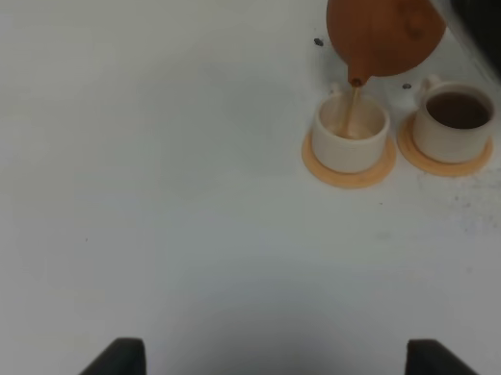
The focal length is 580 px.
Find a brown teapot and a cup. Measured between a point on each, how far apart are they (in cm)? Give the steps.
Brown teapot: pixel (384, 25), depth: about 36.1 cm
Cup: pixel (455, 123), depth: about 45.5 cm
Gap in the image plane: about 8.7 cm
Depth gap = 45.5 - 36.1 = 9.4 cm
Straight-line distance = sqrt(gap in the image plane^2 + depth gap^2) = sqrt(8.7^2 + 9.4^2) = 12.8 cm
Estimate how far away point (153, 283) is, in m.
0.39
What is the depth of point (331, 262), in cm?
40.1
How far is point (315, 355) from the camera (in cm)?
36.0
